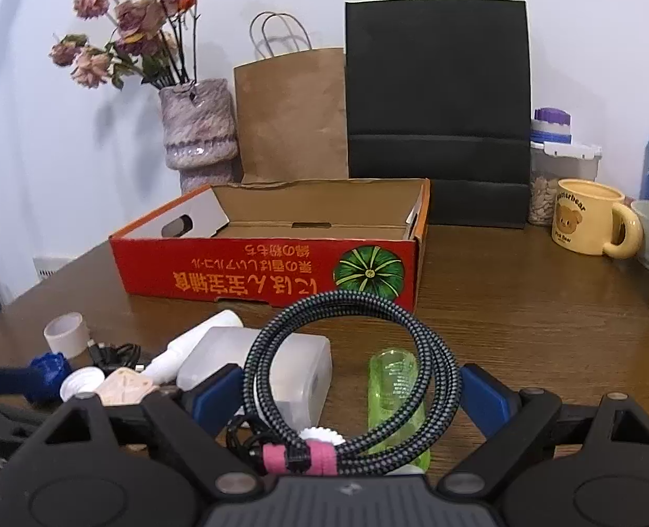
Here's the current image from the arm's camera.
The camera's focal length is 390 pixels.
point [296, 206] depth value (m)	0.551
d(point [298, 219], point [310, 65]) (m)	0.247
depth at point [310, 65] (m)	0.550
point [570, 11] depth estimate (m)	0.426
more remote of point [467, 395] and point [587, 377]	point [587, 377]
